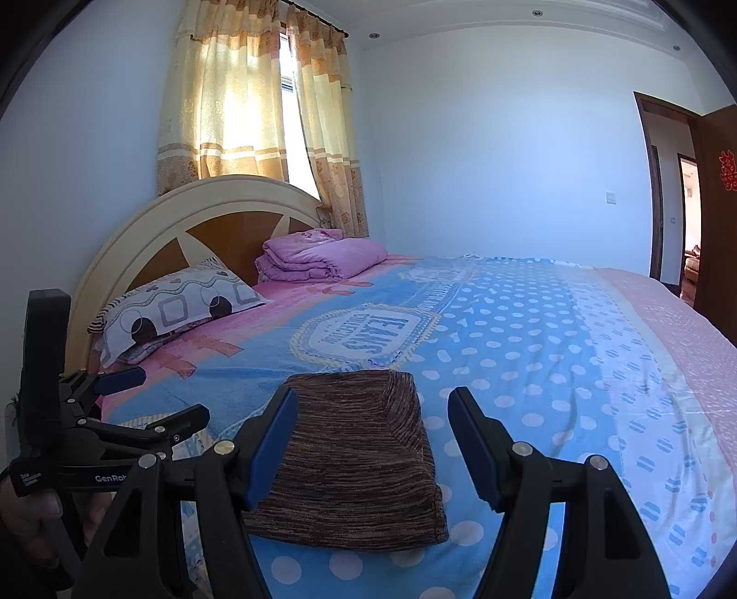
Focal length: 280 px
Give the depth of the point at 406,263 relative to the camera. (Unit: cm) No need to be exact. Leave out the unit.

140

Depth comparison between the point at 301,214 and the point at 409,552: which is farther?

point at 301,214

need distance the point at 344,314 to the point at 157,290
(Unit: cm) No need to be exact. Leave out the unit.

55

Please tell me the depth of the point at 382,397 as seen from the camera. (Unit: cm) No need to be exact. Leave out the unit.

35

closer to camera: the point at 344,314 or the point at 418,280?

point at 344,314

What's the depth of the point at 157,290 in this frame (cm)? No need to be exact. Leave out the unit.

63

